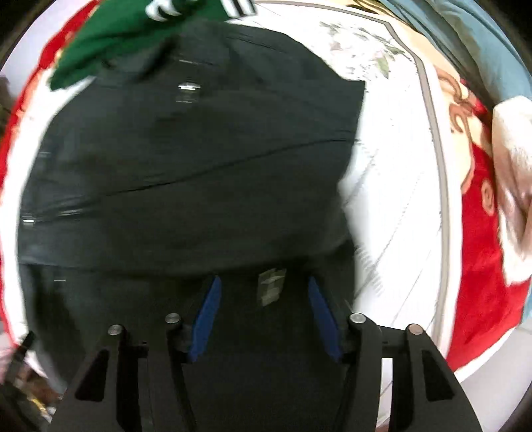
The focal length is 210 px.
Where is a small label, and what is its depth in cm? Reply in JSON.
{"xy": [271, 287], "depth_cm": 11.9}
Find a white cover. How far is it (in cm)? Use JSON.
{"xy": [399, 199], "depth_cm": 14.9}
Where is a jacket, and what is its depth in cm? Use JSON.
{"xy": [186, 159], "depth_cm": 12.0}
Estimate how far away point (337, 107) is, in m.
0.142
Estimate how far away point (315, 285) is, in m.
0.099
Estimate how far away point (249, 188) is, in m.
0.123
